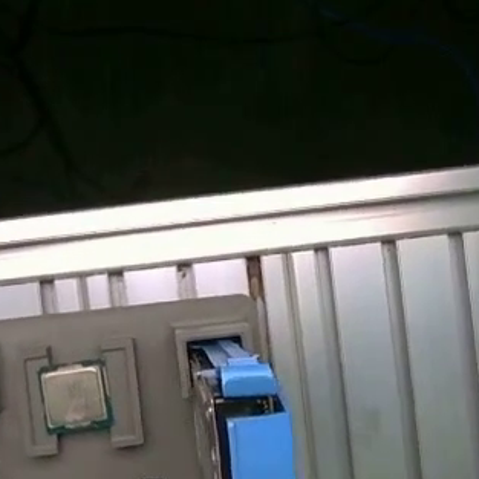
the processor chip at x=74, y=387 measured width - 3.5 cm
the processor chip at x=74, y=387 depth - 32.9 cm
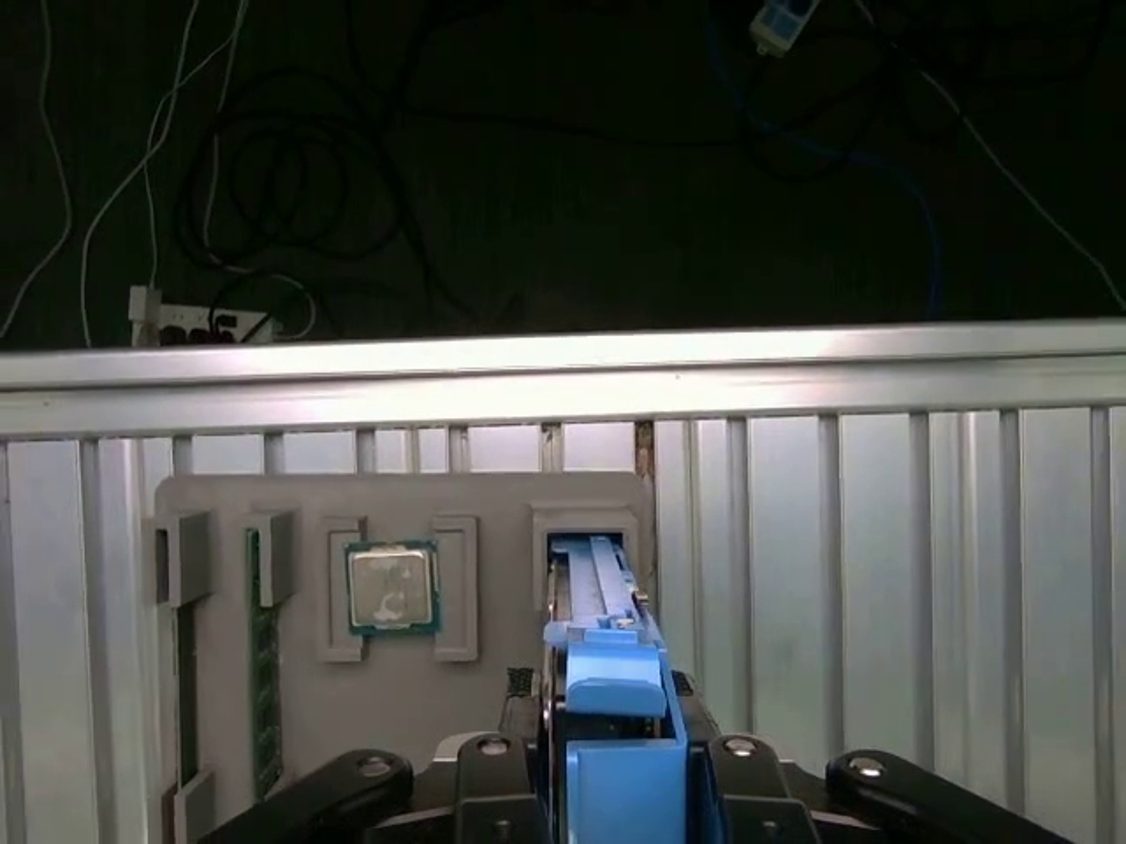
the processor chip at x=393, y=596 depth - 28.0 cm
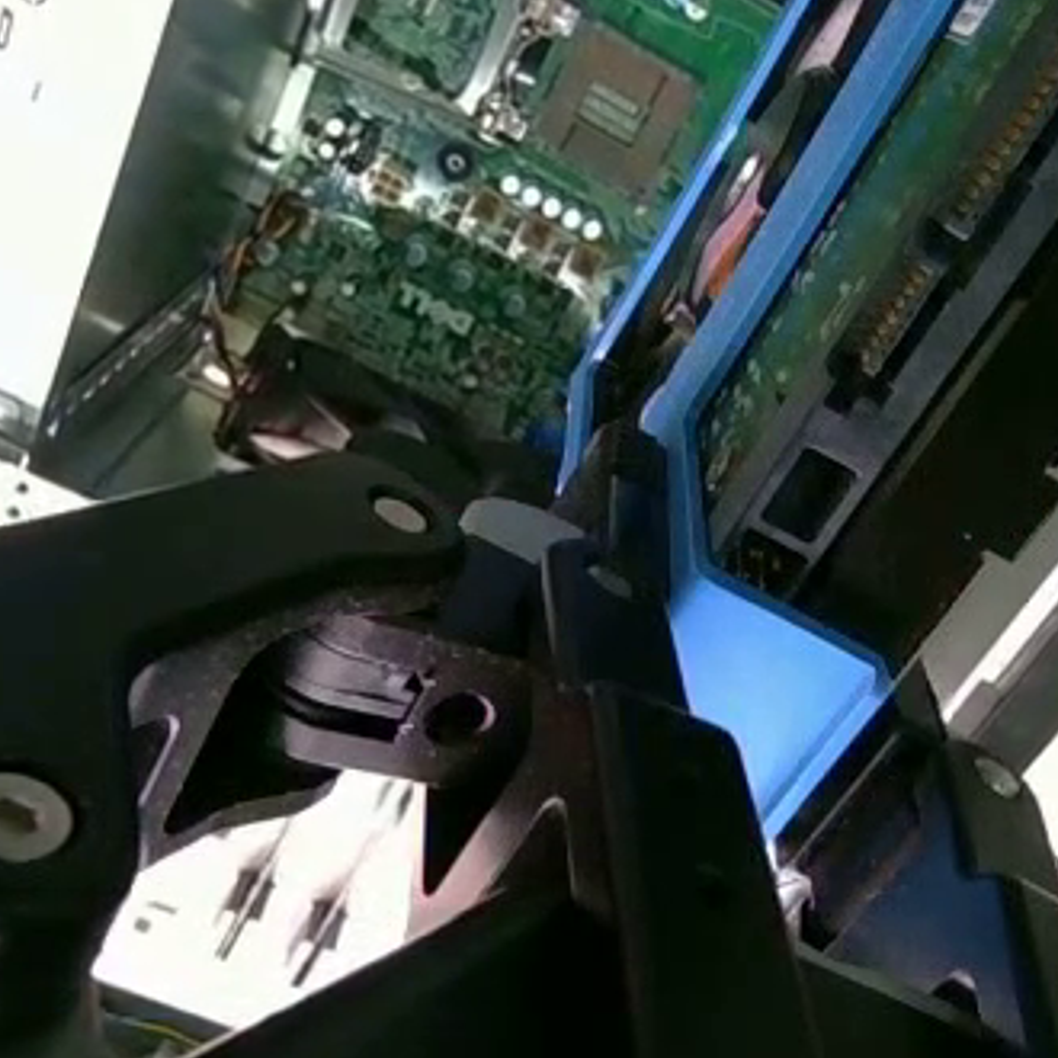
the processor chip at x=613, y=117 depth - 39.5 cm
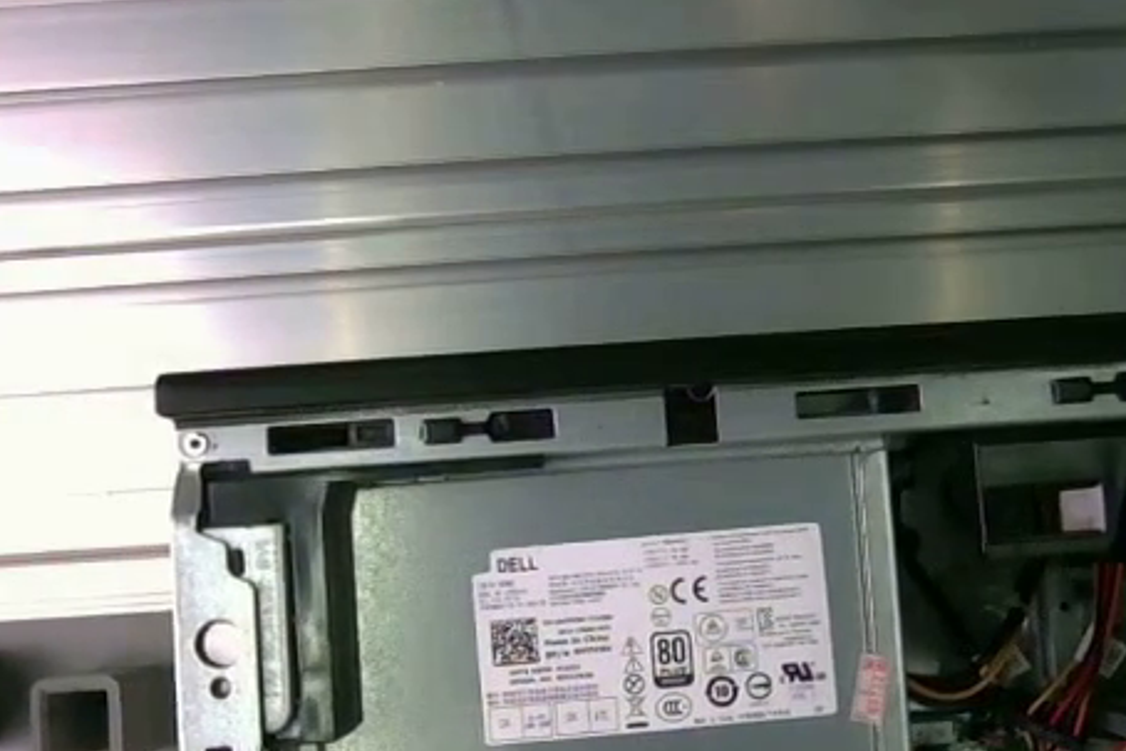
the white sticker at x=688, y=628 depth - 21.6 cm
